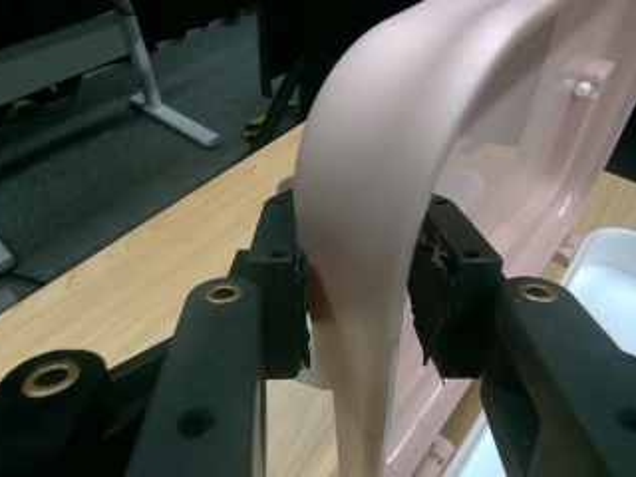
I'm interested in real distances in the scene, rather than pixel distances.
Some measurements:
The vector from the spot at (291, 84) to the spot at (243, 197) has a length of 1.16 m.
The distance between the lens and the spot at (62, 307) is 0.37 m.
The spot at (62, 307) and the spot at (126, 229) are 1.05 m apart.
